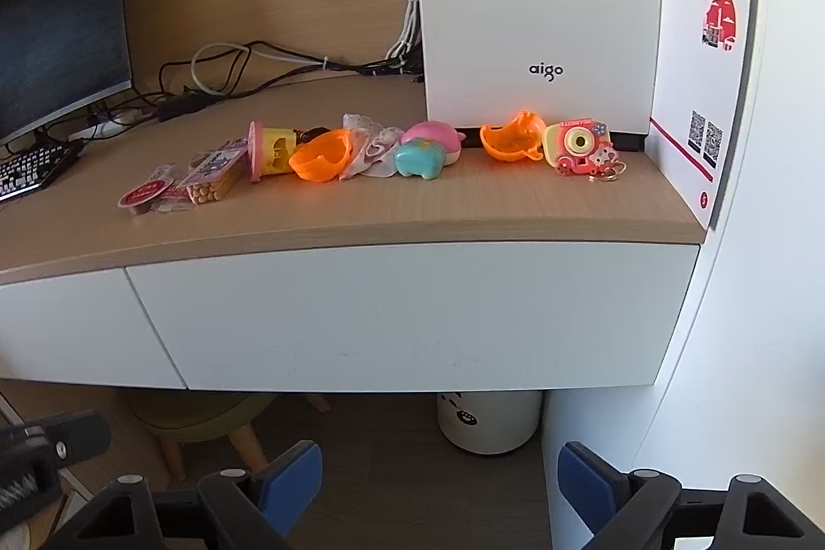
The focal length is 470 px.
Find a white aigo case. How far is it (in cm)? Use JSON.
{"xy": [539, 9], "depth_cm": 34.0}
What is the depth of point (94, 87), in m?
0.617
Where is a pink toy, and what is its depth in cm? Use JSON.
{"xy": [438, 131], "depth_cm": 37.6}
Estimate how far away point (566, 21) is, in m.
0.345
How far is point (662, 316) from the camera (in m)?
0.368
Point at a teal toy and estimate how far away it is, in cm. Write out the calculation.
Position in the image: (420, 157)
Opposite edges: (394, 154), (445, 162)
Size in the image = sqrt((445 - 394)^2 + (162 - 154)^2) = 52 px
Real size ≈ 4.3 cm
Distance = focal length * real size / size in the image = 470 * 4.3 / 52 = 38.9 cm
